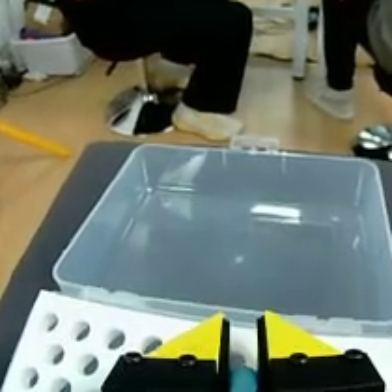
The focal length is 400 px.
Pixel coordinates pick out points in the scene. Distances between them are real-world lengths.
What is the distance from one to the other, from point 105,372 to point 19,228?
51.10 inches

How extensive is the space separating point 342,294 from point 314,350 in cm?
9.7

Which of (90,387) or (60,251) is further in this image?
(60,251)

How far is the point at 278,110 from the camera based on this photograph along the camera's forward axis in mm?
1514

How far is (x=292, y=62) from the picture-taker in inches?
68.32

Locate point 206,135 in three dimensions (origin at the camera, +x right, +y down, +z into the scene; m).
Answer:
(0.037, -0.222, 1.449)

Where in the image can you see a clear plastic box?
(230, 236)

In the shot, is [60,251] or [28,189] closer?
[60,251]

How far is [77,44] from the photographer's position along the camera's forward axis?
1.776 m

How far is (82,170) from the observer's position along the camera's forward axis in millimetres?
274

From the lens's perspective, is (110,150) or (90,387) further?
(110,150)

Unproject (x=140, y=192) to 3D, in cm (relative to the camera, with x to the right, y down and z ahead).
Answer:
(-3.1, -0.1, 22.0)

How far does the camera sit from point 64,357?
119 millimetres

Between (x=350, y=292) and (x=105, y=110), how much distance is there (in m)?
1.608

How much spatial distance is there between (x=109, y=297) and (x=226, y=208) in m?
0.095

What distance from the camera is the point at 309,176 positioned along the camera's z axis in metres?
0.200

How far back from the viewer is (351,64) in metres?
1.298

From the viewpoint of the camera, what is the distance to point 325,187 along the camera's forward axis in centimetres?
20.0
